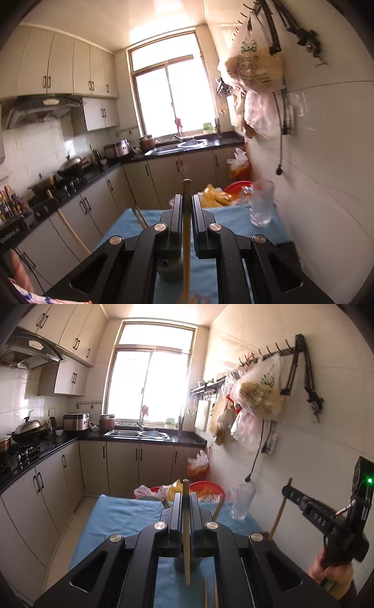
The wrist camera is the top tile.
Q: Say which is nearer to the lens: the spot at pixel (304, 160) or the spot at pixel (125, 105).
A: The spot at pixel (304, 160) sits closer.
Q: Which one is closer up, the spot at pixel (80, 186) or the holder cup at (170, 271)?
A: Going with the holder cup at (170, 271).
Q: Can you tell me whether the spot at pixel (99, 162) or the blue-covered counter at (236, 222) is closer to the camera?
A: the blue-covered counter at (236, 222)
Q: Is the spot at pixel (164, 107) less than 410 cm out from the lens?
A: yes
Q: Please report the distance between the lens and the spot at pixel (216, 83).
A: Approximately 172 cm.
